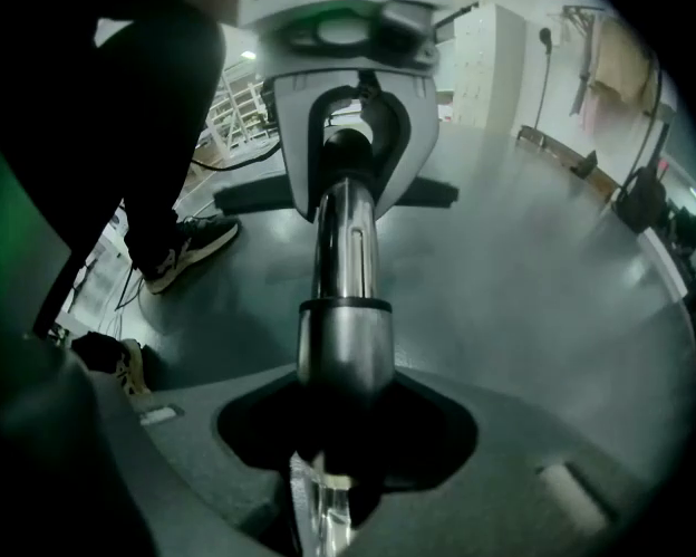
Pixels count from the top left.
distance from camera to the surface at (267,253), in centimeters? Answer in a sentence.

The surface at (267,253) is at a depth of 30.8 cm.

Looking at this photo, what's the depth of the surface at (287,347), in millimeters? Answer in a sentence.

Relative to the camera, the surface at (287,347) sits at a depth of 203 mm.

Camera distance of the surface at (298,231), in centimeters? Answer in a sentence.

The surface at (298,231) has a depth from the camera of 33.0 cm.

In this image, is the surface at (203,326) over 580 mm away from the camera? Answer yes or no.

no

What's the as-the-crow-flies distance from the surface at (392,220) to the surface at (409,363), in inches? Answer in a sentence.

A string stretched from the surface at (392,220) to the surface at (409,363) would measure 9.8 in.

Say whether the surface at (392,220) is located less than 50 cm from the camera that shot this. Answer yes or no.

yes

